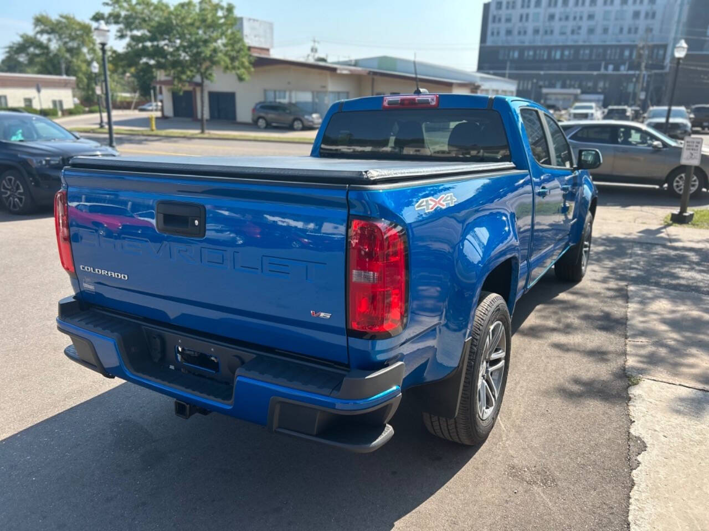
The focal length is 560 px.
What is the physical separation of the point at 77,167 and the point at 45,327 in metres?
2.54

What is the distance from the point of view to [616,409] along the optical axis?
12.4 ft

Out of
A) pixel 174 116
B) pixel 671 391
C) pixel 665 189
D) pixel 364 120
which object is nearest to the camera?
pixel 671 391

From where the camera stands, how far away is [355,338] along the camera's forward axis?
2332mm

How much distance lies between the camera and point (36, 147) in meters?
9.80

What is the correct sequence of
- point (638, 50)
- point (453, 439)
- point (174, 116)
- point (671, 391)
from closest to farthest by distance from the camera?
point (453, 439), point (671, 391), point (174, 116), point (638, 50)

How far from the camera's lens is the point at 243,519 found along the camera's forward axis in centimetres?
271

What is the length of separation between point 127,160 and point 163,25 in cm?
2893

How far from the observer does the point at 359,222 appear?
222cm

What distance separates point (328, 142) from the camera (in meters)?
4.98

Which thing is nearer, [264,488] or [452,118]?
[264,488]

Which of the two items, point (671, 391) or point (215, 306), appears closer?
point (215, 306)

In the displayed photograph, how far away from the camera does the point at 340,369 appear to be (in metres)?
2.42

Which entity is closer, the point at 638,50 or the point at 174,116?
the point at 174,116

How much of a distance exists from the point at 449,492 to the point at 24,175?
9572 millimetres

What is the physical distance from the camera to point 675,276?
22.2ft

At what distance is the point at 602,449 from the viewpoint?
3.32 m

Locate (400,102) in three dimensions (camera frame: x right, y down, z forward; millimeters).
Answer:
(372, -1311, 4496)

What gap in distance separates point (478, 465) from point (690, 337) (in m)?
2.92

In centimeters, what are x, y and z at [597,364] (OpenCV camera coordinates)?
(193, 79, 445)

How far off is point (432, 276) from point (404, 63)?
180 ft

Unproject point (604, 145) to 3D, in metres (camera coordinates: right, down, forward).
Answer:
(5.89, -2.83, 13.20)

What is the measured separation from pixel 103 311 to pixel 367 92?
135ft
